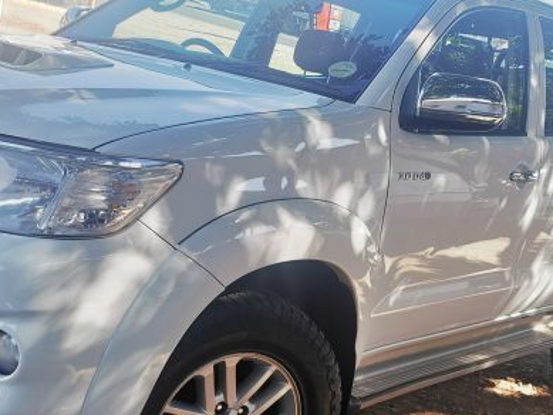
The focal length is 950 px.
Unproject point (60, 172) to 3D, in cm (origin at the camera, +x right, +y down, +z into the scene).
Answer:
(-55, -9, 240)

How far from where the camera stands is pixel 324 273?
3.08 metres

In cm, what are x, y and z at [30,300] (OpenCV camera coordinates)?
(-61, 23, 231)

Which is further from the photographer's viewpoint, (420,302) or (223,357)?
(420,302)

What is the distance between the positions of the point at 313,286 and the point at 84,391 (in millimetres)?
955

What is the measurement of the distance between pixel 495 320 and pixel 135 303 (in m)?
2.19

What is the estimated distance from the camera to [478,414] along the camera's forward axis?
15.7ft

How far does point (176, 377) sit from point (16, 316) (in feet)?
1.65

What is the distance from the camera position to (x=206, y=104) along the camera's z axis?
2.89m

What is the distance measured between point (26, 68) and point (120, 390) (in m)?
1.14

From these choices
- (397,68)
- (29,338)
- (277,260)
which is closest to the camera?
(29,338)

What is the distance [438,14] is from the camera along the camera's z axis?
3584 mm

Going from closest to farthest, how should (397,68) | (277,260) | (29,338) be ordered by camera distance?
(29,338), (277,260), (397,68)

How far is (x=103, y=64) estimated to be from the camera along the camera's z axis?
10.8 ft

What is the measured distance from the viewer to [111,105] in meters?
2.72

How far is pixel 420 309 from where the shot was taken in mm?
3547

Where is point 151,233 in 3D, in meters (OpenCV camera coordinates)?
(-0.33, 0.07, 2.46)

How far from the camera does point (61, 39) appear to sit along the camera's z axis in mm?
3957

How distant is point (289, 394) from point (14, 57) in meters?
1.44

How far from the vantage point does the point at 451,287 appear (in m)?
3.68

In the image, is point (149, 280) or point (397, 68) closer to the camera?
point (149, 280)

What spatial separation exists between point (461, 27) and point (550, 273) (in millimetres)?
1361

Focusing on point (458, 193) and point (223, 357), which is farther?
point (458, 193)
